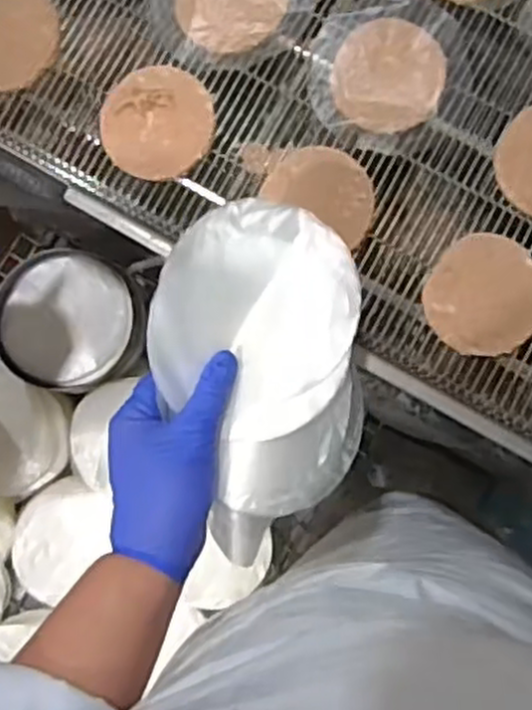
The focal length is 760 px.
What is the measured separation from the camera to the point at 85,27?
0.559 metres

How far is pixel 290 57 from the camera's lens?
1.807 feet

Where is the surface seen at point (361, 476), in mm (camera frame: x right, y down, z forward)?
(169, 211, 1378)

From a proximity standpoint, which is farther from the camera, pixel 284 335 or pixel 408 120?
pixel 408 120

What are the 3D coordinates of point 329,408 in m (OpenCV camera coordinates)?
(0.039, 0.031, 0.469)

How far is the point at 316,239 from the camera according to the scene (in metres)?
0.467

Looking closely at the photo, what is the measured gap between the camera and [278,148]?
21.78 inches

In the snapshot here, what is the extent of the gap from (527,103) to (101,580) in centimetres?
43.0

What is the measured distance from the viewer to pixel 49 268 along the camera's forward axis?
793mm

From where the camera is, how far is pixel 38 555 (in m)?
0.847

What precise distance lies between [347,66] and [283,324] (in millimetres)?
215

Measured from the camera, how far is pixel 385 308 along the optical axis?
547 mm

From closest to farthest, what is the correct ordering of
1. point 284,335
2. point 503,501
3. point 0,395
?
point 284,335, point 0,395, point 503,501

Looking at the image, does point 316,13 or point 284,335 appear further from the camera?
point 316,13

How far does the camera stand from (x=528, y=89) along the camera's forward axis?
0.541 metres

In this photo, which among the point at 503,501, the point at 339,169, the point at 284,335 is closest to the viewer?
the point at 284,335

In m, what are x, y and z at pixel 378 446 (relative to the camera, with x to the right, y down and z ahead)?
(0.207, 0.165, 1.426)

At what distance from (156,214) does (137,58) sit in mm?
122

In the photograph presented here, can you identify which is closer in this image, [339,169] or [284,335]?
[284,335]

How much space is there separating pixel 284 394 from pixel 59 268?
0.419 metres

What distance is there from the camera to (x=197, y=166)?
55.3cm

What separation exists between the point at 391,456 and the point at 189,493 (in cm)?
99.8

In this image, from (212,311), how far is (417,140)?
21.0cm
